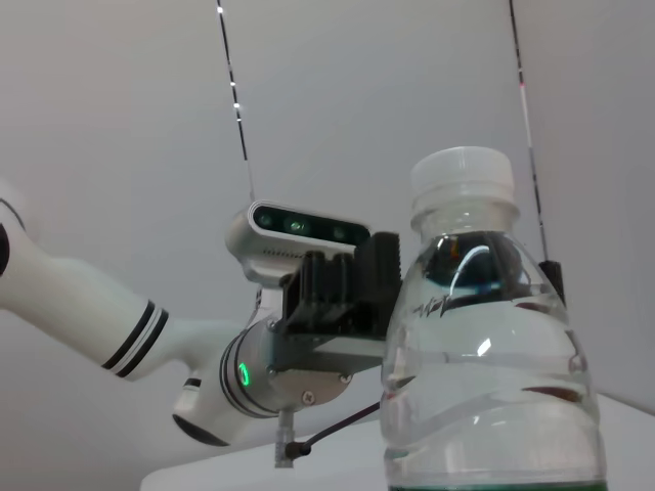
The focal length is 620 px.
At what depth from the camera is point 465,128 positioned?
0.855 m

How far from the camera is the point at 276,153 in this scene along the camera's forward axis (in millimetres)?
809

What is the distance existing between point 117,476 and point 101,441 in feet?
0.161

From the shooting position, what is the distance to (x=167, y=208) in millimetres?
789

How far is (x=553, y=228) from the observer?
864mm

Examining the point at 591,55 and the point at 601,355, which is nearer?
the point at 591,55

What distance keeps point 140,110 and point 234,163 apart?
13.0 cm

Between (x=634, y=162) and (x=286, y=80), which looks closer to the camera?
(x=634, y=162)

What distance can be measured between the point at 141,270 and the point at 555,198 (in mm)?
554

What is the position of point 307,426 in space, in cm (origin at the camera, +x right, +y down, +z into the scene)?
(-3.6, 24.3, 84.4)

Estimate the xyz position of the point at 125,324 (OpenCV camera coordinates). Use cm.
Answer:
(-14.1, 5.3, 42.1)

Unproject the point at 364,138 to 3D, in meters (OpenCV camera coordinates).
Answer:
(0.041, -0.145, 0.829)

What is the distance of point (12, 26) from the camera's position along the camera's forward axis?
74.3 cm

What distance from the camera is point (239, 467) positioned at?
2.476ft

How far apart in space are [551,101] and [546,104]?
0.015 m

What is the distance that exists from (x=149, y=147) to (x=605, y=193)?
0.557m

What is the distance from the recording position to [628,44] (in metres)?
0.648

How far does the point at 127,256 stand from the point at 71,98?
0.202 m

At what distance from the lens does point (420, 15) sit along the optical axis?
829 mm

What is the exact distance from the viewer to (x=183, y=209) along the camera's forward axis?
794 mm
